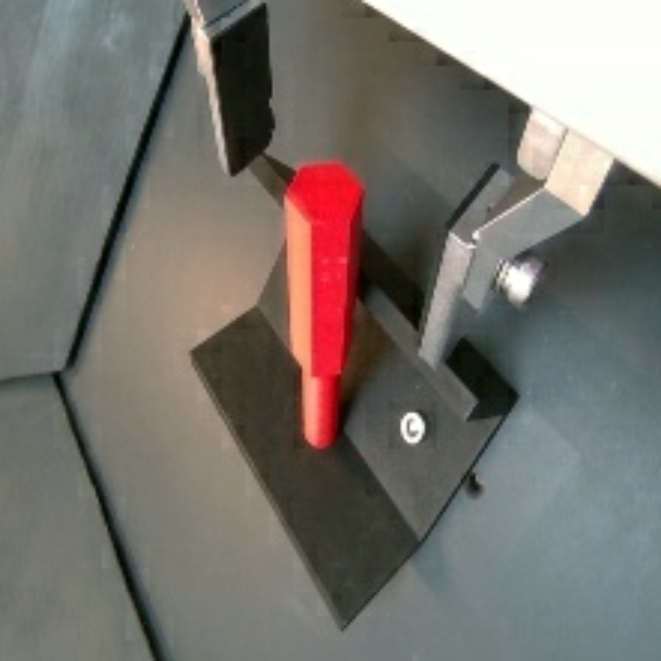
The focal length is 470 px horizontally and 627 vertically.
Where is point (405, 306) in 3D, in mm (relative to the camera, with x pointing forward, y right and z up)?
(161, 25, 6)

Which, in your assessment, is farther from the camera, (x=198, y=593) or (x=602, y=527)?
(x=198, y=593)

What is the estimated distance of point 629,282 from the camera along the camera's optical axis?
0.157m

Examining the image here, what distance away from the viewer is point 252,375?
8.76 inches

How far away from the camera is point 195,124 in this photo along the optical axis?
0.292 m

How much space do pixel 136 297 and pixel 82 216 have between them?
2.48 inches

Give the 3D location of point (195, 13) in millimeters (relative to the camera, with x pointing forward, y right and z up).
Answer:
(133, -39, 69)

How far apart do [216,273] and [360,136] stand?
107mm

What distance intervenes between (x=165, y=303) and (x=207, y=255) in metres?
0.045

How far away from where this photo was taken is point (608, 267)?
161mm

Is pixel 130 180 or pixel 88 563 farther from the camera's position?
pixel 130 180

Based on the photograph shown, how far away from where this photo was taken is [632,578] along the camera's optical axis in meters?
0.153

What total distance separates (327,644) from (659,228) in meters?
0.184

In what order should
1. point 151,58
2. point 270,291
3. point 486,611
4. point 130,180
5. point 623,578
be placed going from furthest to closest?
1. point 130,180
2. point 151,58
3. point 270,291
4. point 486,611
5. point 623,578

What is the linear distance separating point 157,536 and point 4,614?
107 mm

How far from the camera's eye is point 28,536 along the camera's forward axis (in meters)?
0.315

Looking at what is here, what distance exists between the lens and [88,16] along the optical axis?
0.961ft

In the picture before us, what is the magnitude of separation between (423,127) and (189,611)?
0.240 m

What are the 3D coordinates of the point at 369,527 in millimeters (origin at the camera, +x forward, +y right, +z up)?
(189, 16, -60)

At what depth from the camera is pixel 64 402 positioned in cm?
37.5

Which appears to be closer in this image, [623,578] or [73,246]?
[623,578]

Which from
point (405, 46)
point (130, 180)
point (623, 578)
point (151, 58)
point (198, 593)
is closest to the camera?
point (623, 578)

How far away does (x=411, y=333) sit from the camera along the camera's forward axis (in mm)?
148
